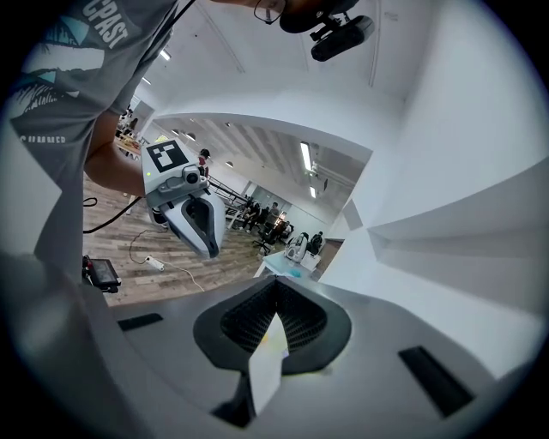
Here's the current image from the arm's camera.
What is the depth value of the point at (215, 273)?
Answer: 1.70 metres
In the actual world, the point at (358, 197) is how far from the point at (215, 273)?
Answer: 1.94 metres
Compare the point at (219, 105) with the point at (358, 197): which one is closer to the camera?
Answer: the point at (358, 197)
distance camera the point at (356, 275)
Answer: 0.69 metres
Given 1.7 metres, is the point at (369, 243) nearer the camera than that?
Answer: yes
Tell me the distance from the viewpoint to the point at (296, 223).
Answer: 5.02 metres
